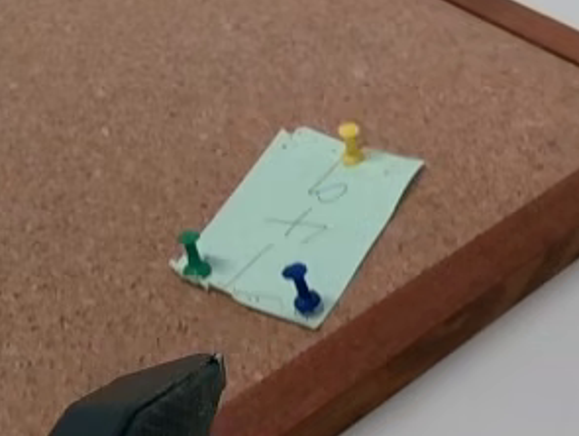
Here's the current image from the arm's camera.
Prompt: What's the distance between the surface at (112, 323) and the surface at (30, 340)?
Response: 2.2 centimeters

Prompt: Check if the surface at (112, 323) is closer to camera than the surface at (126, 429).
Response: no

Prompt: Tell me the distance between the camera and the surface at (389, 264).
Response: 21.9 centimeters

Prompt: Say the depth of the surface at (407, 199).
Response: 24.0 centimeters

Prompt: How far away from the viewer does the surface at (130, 297) sit?
Response: 22.2 centimeters

Prompt: What's the depth to the surface at (30, 340)?
Response: 21.5 centimeters

Prompt: At what distance from the camera does the surface at (205, 230) appear?
Response: 23.8 centimeters

